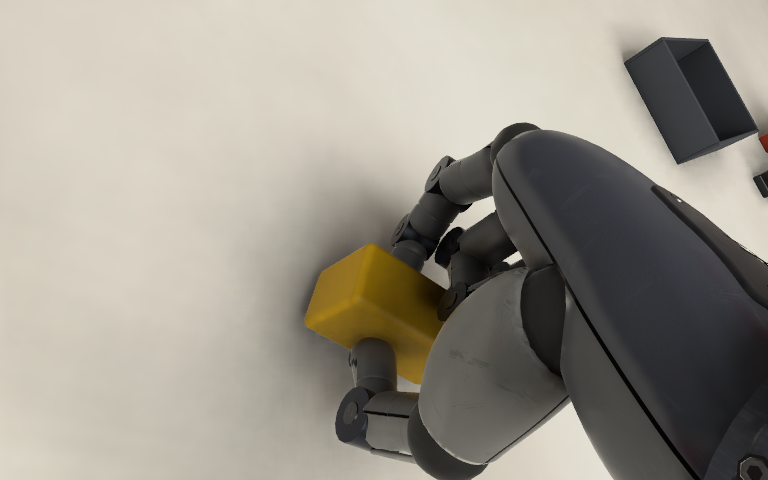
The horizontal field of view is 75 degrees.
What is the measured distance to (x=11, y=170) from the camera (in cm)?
15.4

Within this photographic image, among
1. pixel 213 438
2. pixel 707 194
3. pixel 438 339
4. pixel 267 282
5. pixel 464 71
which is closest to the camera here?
pixel 438 339

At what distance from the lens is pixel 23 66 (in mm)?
167

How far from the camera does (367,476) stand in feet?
0.595

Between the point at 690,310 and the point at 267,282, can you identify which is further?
the point at 267,282

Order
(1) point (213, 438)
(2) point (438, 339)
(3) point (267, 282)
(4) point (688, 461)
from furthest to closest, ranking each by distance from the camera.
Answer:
1. (3) point (267, 282)
2. (1) point (213, 438)
3. (2) point (438, 339)
4. (4) point (688, 461)

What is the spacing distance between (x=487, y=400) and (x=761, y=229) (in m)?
0.506

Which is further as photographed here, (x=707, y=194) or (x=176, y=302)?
(x=707, y=194)

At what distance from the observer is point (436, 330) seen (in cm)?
16.7

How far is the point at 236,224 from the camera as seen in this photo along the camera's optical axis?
188 mm

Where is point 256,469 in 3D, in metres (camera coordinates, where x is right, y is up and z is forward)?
(-0.041, -0.074, 0.162)

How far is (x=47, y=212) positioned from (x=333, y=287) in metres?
0.091

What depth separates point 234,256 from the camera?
0.183 metres

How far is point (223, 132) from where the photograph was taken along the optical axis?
19.9 cm

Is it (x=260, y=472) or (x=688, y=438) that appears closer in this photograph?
(x=688, y=438)

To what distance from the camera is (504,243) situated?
0.164 m

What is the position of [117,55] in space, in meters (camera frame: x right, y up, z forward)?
(-0.099, 0.068, 0.186)

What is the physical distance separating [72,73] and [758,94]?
74.9 centimetres

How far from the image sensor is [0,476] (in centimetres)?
12.9

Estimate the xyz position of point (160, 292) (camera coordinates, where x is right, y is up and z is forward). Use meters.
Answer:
(-0.074, -0.017, 0.165)

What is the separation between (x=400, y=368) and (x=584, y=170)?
0.106m

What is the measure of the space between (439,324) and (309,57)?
14.4 centimetres
